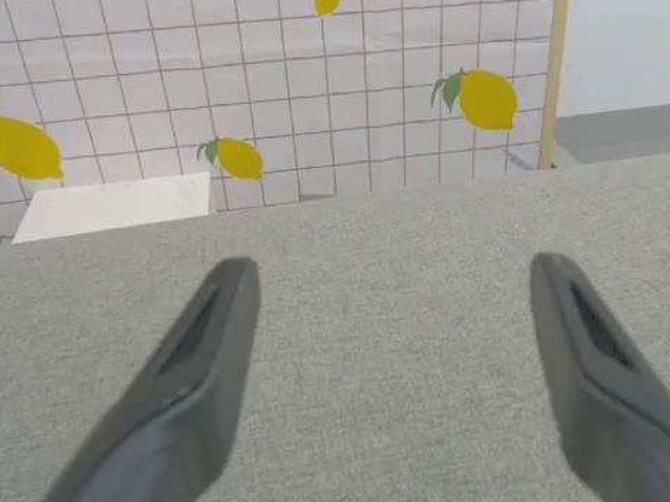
the spot at pixel (605, 462) depth from viewpoint (inches): 3.3
the spot at pixel (393, 117) depth from viewpoint (inches): 35.5
the spot at pixel (67, 295) depth from viewpoint (inches): 13.4
the spot at pixel (410, 141) depth from viewpoint (inches): 36.4
the spot at pixel (653, 31) depth from viewpoint (inches): 42.2
the spot at pixel (628, 470) depth from viewpoint (inches): 3.1
